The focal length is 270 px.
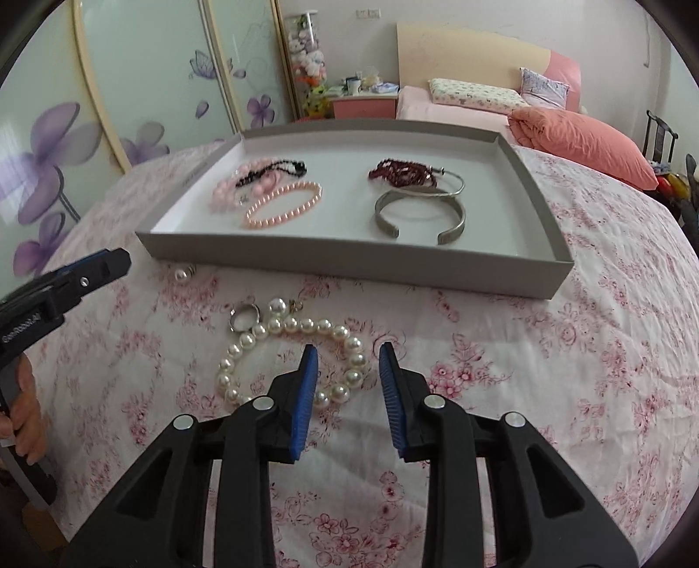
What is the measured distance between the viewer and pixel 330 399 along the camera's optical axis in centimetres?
12.0

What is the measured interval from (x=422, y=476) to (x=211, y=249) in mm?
182

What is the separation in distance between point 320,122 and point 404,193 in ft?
0.519

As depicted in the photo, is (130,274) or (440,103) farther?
(440,103)

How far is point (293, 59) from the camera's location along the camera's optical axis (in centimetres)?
141.9

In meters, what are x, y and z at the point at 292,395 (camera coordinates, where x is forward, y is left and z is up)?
(0.079, 0.018, -0.035)

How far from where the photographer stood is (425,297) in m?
0.150

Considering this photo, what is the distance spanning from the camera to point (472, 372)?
0.120 m

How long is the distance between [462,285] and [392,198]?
96mm

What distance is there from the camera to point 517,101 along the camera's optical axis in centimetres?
113.7

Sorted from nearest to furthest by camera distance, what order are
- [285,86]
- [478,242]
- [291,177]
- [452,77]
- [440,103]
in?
[478,242]
[291,177]
[440,103]
[452,77]
[285,86]

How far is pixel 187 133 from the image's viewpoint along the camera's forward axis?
3.157 ft

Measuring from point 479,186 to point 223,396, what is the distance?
255 mm

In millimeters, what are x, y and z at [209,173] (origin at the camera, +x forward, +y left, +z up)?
(260, 159, 126)

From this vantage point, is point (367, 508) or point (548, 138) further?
point (548, 138)

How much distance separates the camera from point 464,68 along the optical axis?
132.8 centimetres

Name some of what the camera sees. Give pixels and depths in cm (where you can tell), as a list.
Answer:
- grey tray (349, 266): 15.2 cm
- silver ring (244, 316)
- dark red bead string (399, 173)
- white pearl bracelet (279, 350)
- single pearl earring (184, 273): 17.4 cm

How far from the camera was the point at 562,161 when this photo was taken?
0.848ft
